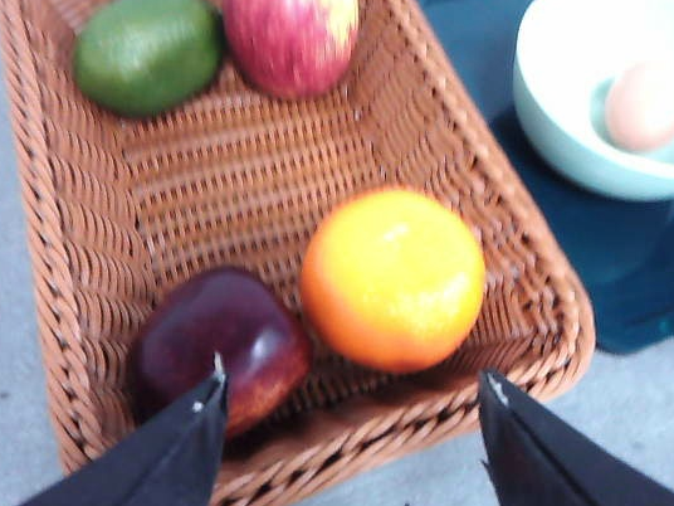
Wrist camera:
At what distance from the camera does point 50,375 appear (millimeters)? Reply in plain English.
Point 50,375 has a depth from the camera of 199 mm.

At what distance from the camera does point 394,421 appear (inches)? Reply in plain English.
Point 394,421 appears at a camera distance of 7.8 in.

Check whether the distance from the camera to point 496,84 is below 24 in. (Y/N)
Y

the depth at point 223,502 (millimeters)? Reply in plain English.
The estimated depth of point 223,502 from the camera is 179 mm.

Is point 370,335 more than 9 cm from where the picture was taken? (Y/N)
Y

